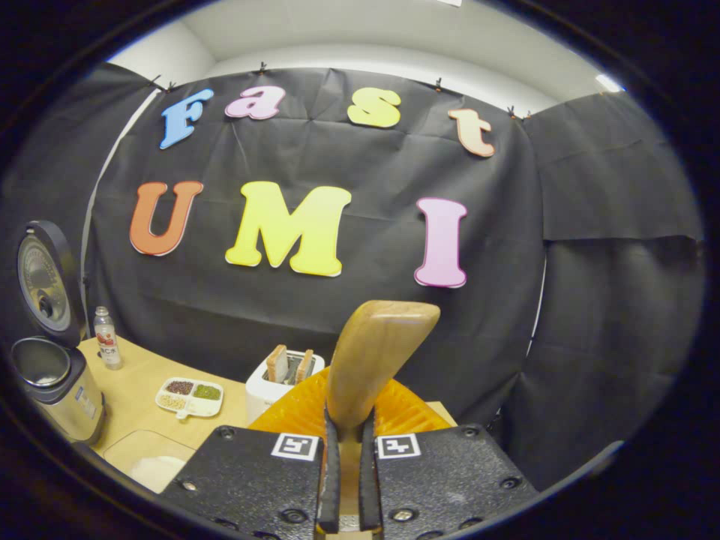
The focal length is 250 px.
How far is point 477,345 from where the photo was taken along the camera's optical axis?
2.355 ft

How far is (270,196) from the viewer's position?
2.182ft

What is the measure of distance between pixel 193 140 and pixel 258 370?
871mm

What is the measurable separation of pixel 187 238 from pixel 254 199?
0.851 feet

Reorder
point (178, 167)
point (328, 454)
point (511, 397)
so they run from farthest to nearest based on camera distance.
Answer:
point (511, 397)
point (178, 167)
point (328, 454)

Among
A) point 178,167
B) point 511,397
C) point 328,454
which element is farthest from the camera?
point 511,397

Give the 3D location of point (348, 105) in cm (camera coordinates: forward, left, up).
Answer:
(70.4, 3.0, 70.6)

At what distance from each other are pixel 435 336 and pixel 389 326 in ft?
2.324

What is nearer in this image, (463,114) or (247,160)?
(247,160)

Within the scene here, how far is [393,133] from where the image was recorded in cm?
72.4

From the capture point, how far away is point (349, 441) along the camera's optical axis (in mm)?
77

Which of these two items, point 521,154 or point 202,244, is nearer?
point 202,244

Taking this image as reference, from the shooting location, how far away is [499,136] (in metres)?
0.758

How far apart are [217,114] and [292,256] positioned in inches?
28.01

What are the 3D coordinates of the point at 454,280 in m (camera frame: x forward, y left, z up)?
(0.718, -0.298, -0.035)

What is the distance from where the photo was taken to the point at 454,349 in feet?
2.337

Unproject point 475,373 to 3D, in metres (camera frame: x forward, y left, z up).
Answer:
(0.716, -0.423, -0.417)

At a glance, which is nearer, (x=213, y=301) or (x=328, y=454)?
(x=328, y=454)

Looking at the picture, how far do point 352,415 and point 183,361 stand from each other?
0.839 meters

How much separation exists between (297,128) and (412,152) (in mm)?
412

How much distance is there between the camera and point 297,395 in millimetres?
100

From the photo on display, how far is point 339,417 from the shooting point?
8.2 cm

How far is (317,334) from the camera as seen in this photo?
0.679m
